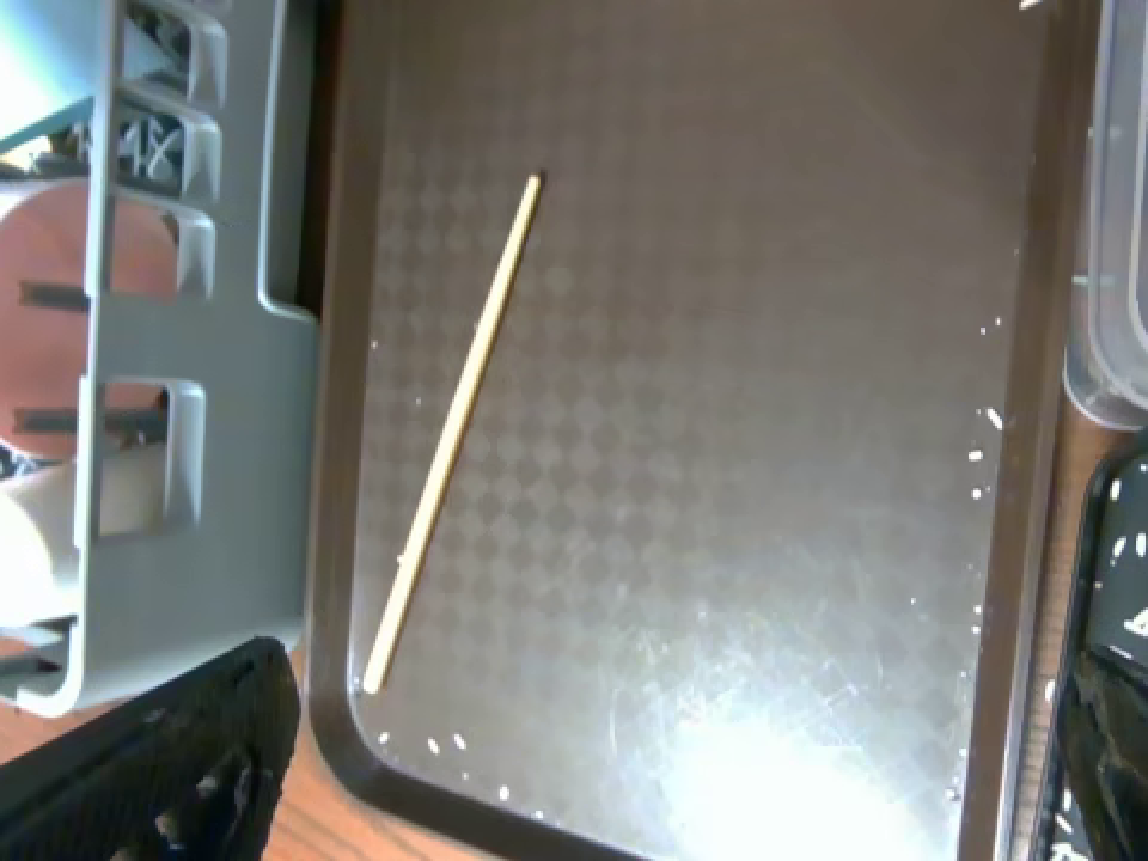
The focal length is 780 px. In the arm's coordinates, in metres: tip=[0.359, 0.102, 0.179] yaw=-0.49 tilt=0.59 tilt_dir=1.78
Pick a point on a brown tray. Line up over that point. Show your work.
Brown tray: at (713, 632)
Spot straight below the gripper: (884, 537)
Error right in the picture: about -0.063 m
Error up in the picture: about -0.039 m
Picture right, in the arm's axes = (cos(yaw), sin(yaw)) = (cos(-0.49), sin(-0.49)) = (0.882, -0.471)
Picture up, in the arm's axes = (-sin(yaw), cos(yaw)) = (0.471, 0.882)
Move = error right * picture right + error up * picture up = -0.063 * (0.882, -0.471) + (-0.039) * (0.471, 0.882) = (-0.074, -0.005) m
New position = tip + move = (0.359, 0.102) + (-0.074, -0.005) = (0.285, 0.097) m
Distance to move = sqrt((-0.074)^2 + (-0.005)^2) = 0.074 m
Lined up already (within 0.02 m)? 0.074 >= 0.02, so no
